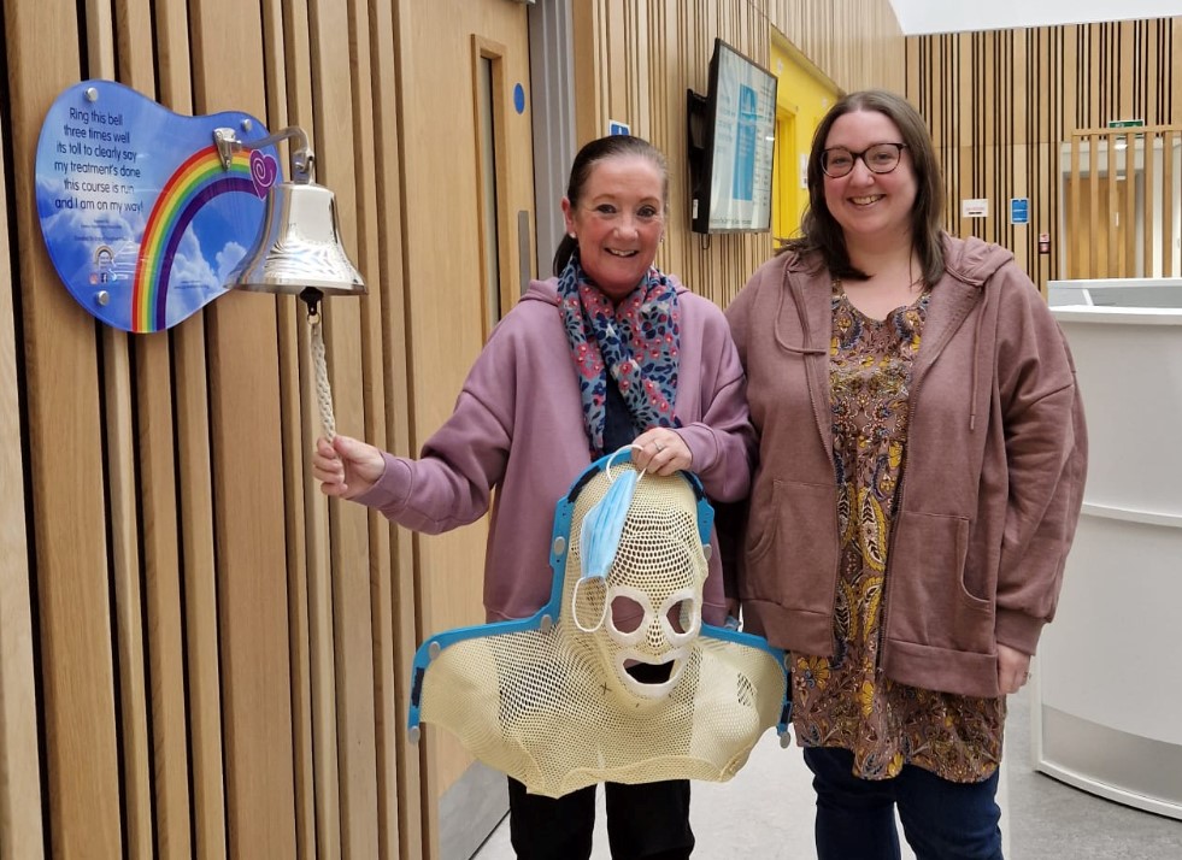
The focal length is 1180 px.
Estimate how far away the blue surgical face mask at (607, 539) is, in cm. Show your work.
Edges: (630, 446), (578, 628)
Actual size ≈ 27.5 cm
Apparent size = √((630 - 578)² + (628 - 446)²) = 189 px
Depth = focal length · actual size / apparent size = 1180 · 27.5 / 189 = 171.7 cm
